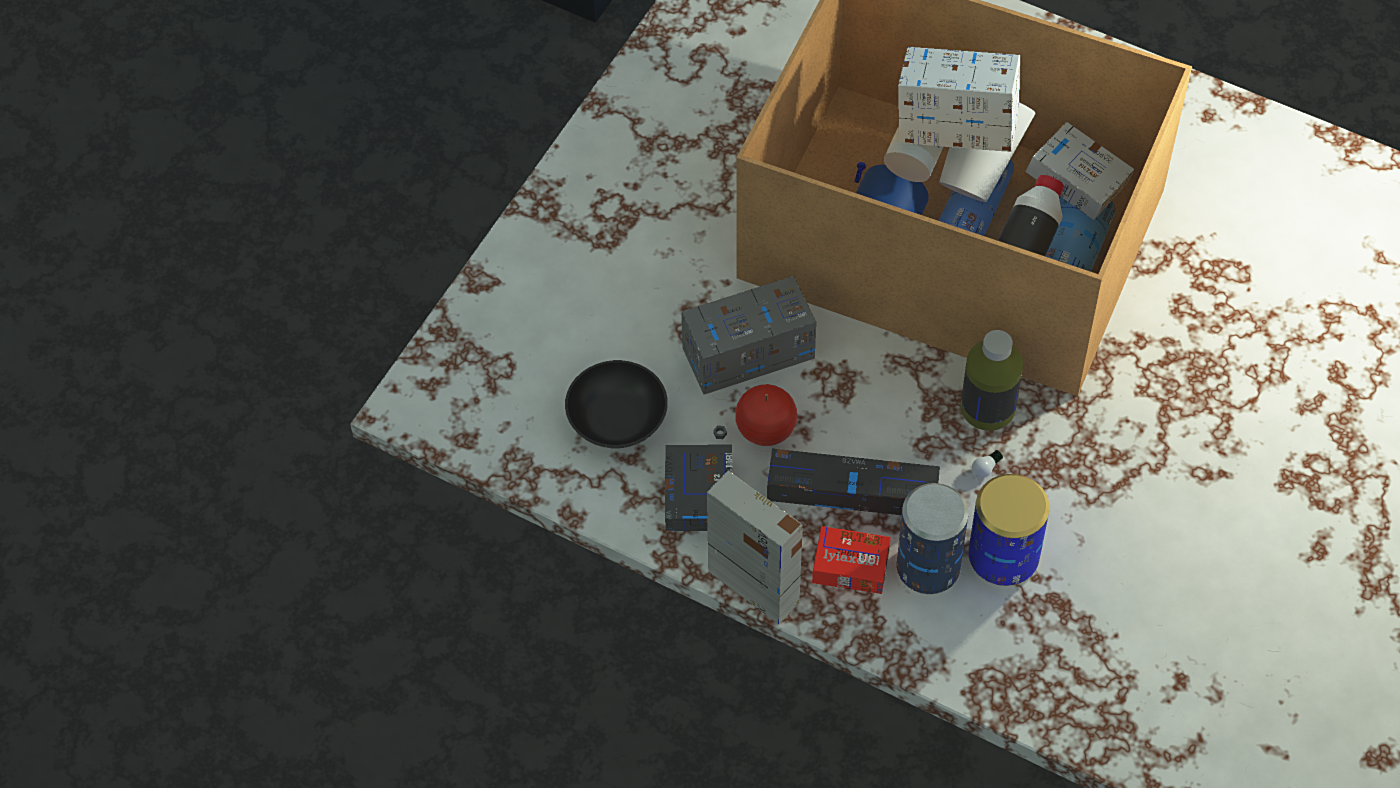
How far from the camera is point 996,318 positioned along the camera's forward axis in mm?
2808

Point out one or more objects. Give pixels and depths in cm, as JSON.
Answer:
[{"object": "bulb", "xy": [986, 464], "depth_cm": 279.5}]

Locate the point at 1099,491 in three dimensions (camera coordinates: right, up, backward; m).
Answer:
(0.422, -0.103, -2.800)

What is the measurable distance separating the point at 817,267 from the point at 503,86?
54.93 inches

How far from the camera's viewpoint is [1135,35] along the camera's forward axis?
419.0 cm

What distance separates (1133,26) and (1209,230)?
4.229 feet

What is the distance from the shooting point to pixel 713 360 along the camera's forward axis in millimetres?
2819

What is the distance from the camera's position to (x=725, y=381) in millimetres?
2863

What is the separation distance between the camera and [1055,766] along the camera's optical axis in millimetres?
2646

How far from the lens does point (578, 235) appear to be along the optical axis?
9.794 feet

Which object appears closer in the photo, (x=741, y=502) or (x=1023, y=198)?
(x=741, y=502)

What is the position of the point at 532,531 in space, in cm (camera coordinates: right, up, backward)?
(-23.5, -19.3, -372.2)

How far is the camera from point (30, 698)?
359.2 cm

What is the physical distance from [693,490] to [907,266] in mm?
327

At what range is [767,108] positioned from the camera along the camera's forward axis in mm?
2800

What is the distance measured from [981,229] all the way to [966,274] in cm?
17.9

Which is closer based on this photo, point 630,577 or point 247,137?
point 630,577

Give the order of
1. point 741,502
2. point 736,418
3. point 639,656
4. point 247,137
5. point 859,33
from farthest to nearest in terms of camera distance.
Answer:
point 247,137 → point 639,656 → point 859,33 → point 736,418 → point 741,502
